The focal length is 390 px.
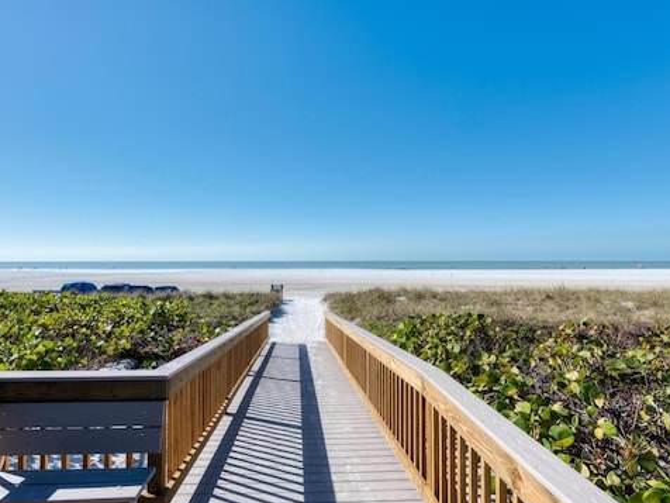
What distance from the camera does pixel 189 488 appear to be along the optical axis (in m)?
2.61

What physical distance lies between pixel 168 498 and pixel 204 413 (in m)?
1.02

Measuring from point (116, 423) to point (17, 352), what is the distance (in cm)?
250

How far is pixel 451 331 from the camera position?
5322 mm

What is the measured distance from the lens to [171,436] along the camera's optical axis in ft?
7.97

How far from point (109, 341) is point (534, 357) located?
557 centimetres

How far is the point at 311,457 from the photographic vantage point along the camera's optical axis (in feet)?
10.5

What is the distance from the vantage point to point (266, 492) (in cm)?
263

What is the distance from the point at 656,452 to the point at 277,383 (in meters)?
4.18

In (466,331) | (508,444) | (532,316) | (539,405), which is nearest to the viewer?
(508,444)

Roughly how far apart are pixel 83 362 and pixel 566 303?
1570 cm

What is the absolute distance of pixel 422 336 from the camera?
5270 mm

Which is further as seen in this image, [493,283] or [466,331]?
[493,283]

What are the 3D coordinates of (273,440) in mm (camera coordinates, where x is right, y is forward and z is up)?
(-567, 3492, -1712)

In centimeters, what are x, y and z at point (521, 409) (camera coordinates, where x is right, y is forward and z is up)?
(114, 252, -98)

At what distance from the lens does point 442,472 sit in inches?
88.5

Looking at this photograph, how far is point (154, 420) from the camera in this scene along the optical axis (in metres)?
2.14

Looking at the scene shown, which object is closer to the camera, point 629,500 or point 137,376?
point 629,500

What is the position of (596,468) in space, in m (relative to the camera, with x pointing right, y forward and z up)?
(1.47, 2.34, -1.23)

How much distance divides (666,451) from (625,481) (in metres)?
0.63

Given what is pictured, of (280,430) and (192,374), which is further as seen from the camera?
(280,430)

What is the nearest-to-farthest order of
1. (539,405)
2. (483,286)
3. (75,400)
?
(75,400) < (539,405) < (483,286)

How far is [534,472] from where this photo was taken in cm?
125
